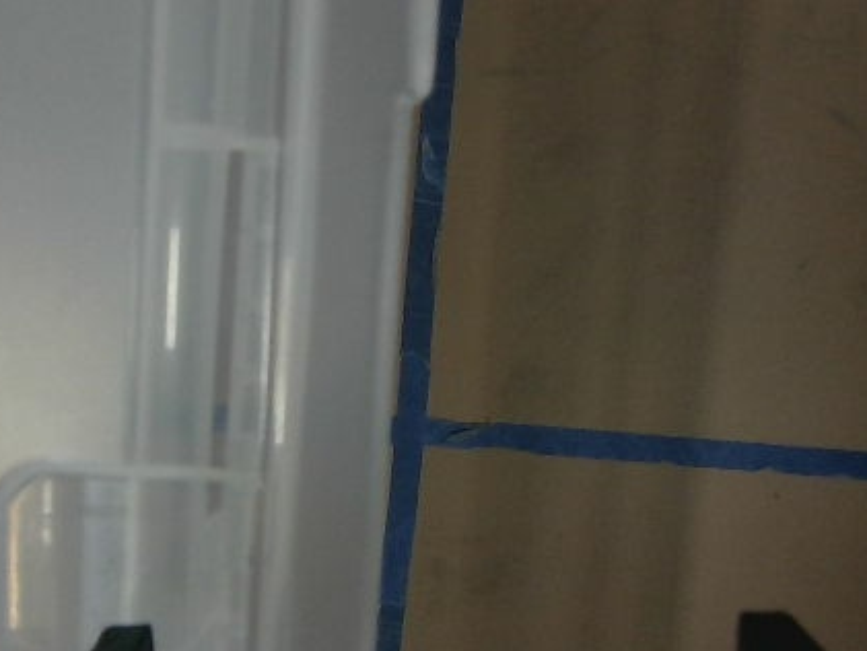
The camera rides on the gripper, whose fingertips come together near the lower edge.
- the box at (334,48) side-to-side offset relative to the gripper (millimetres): 22 to the left
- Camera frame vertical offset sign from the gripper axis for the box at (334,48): up
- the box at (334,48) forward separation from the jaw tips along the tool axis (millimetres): 120
